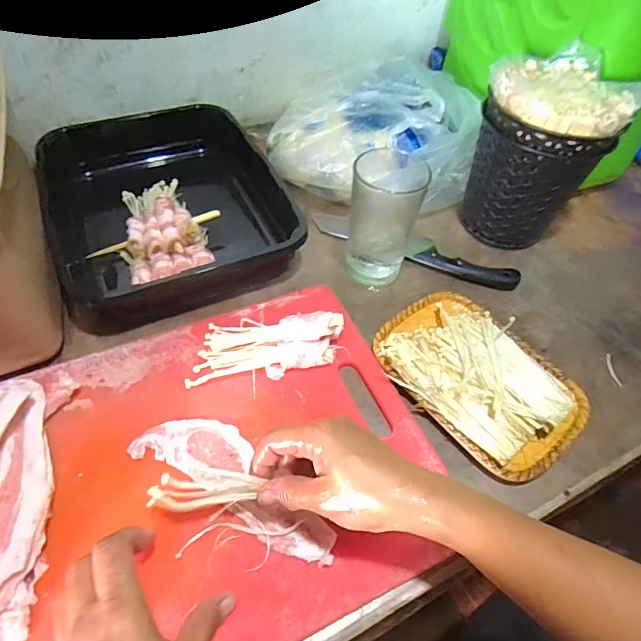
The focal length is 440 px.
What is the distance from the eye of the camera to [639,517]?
1.083 m

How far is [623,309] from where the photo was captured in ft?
1.575

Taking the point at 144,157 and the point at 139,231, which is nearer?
the point at 139,231

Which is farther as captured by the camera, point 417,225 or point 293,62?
point 293,62

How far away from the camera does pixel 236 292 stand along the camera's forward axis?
469mm

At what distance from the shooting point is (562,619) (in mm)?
246

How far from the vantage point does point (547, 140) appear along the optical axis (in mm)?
412

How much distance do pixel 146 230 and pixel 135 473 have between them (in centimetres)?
25.4

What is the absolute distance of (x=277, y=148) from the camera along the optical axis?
54.2cm

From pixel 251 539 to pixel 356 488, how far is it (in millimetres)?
104

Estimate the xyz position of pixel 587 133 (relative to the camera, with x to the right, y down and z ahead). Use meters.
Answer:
(0.240, -0.168, 0.399)

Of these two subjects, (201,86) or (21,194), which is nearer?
(21,194)

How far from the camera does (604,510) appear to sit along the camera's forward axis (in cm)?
109.7

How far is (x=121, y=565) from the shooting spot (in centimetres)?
24.8

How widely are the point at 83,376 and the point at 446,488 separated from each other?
0.312 m

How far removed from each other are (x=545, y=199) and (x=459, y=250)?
0.104 meters

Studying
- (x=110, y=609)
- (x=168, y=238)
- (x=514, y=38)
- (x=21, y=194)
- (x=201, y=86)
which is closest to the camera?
(x=110, y=609)

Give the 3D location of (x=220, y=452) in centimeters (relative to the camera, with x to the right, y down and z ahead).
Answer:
(-8.0, 10.6, 35.6)

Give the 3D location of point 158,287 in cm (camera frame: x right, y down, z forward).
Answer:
(-16.0, -3.3, 43.9)

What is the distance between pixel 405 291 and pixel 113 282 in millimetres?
310

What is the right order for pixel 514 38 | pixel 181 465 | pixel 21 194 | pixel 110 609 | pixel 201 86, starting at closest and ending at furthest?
pixel 110 609 < pixel 181 465 < pixel 21 194 < pixel 514 38 < pixel 201 86

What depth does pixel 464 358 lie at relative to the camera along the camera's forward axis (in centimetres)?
39.7

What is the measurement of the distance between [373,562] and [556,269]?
38.7cm
